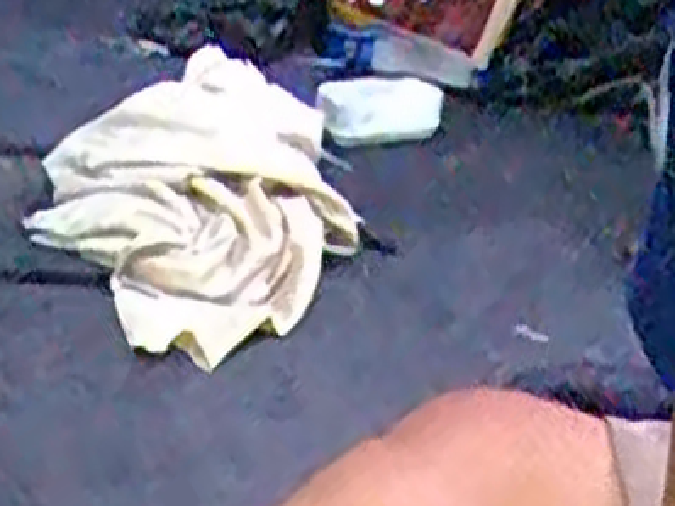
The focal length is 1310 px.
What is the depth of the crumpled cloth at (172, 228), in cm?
104.0
